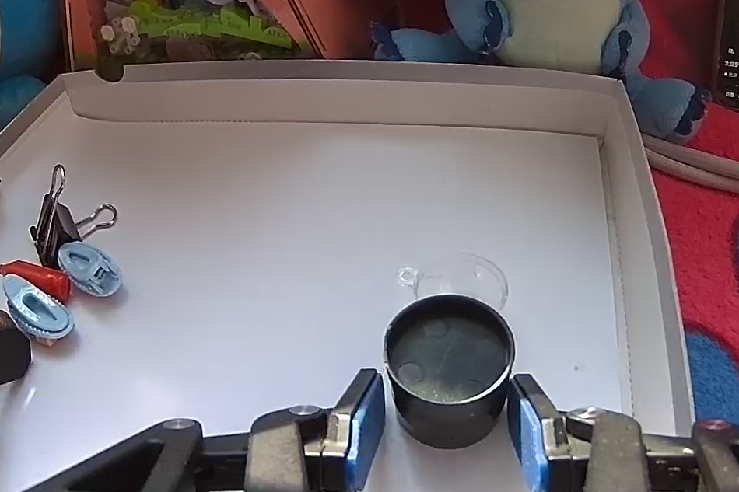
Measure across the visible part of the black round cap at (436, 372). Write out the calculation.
Physical size ≈ 2.8 cm
Edges: (387, 372), (511, 372)
Size in pixels = 511 − 387 = 124 px
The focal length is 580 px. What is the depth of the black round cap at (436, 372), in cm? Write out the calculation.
Distance from the camera = focal length × physical size ÷ size in pixels = 580 × 2.8 ÷ 124 = 13.1 cm
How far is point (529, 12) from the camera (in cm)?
23.6
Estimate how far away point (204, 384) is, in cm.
17.3
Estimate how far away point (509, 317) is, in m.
0.19
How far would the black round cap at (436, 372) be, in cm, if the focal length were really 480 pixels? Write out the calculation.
Distance from the camera = focal length × physical size ÷ size in pixels = 480 × 2.8 ÷ 124 = 10.8 cm
